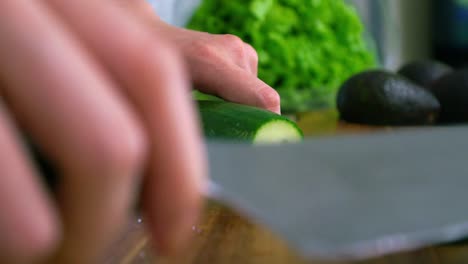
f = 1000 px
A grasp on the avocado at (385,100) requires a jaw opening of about 5cm.
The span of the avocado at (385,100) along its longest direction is 11cm.
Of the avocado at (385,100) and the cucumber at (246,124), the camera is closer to the cucumber.
